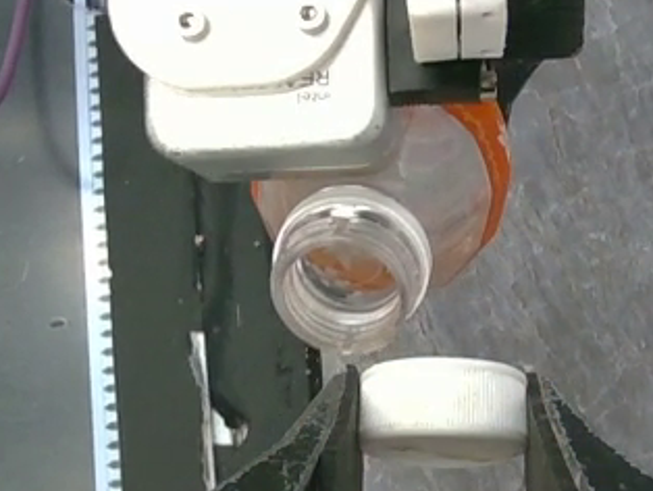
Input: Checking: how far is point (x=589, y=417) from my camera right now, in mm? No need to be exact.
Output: About 471 millimeters
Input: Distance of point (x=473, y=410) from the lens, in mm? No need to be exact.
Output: About 132 millimeters
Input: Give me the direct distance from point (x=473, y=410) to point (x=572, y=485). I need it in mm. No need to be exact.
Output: About 43 millimeters
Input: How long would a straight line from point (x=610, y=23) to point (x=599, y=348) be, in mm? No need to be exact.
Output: About 216 millimeters
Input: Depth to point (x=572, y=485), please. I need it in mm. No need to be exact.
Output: About 89 millimeters
